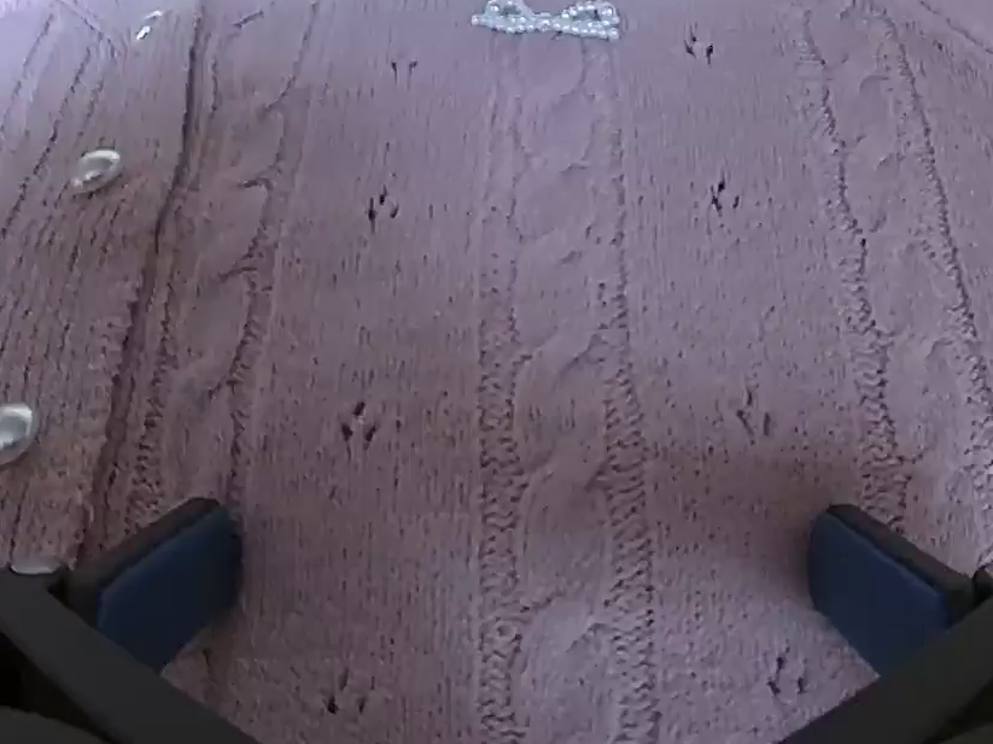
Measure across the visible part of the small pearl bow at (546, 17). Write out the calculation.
Real size ≈ 3.7 cm
Endpoints: (473, 15), (620, 21)
Apparent size = √((620 − 473)² + (21 − 15)²) = 147 px
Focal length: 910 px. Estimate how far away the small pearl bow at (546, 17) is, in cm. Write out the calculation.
Depth = focal length × real size / apparent size = 910 × 3.7 / 147 = 22.9 cm
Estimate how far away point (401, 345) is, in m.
0.160
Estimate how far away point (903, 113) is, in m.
0.188
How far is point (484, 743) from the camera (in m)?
0.116
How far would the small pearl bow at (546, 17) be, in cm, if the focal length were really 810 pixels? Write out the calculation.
Depth = focal length × real size / apparent size = 810 × 3.7 / 147 = 20.4 cm
